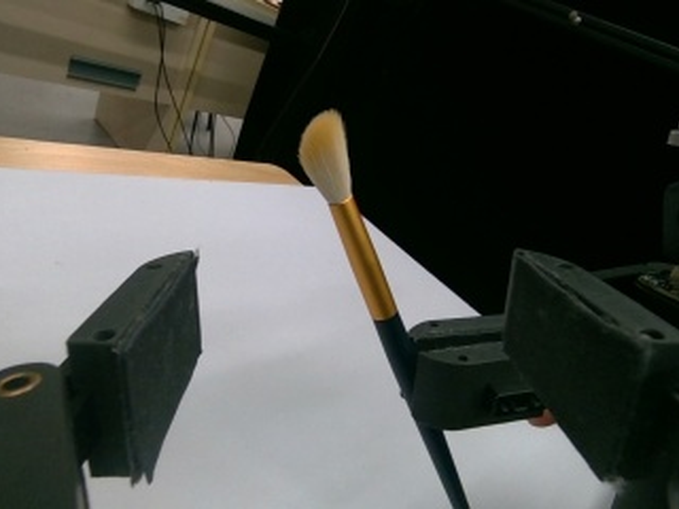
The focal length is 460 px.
Question: Measure the straight-line distance from the spot at pixel column 516, row 240 to the spot at pixel column 68, row 181. [cm] No need to be exact.
Answer: 102 cm.

Question: Taking depth into account, what's the distance between the spot at pixel column 151, row 399 and the spot at pixel column 88, row 43 in cm? No need to be exact.
Answer: 145 cm.

Question: From where the camera is, is the spot at pixel column 151, row 399 the more distant one compared to the spot at pixel column 56, row 94? Answer yes or no.
Answer: No.

Question: What's the distance from my viewpoint to the spot at pixel column 185, row 374 in cm? No need to be exact.
Answer: 10 cm.

Question: Please report the distance between the lens and the spot at pixel column 68, row 181. [cm] No need to be exact.
Answer: 36 cm.

Question: i need the depth for the spot at pixel column 516, row 240
[cm] No need to be exact.
Answer: 115 cm.

